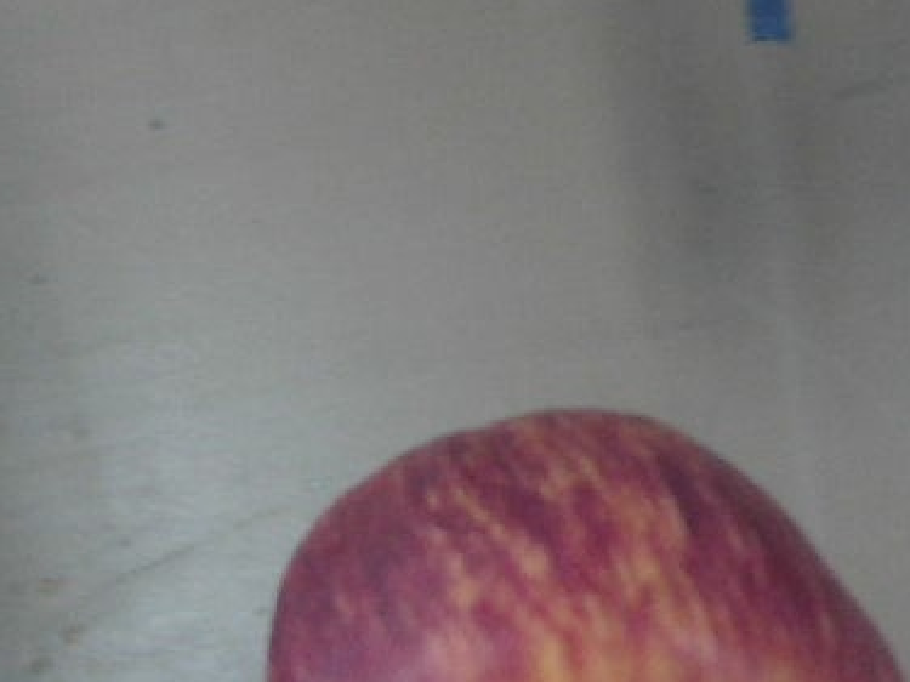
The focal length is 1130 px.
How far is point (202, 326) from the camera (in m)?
0.28
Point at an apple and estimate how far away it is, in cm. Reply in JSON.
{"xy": [554, 632], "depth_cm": 10.8}
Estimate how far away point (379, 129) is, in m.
0.28
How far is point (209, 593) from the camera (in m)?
0.29
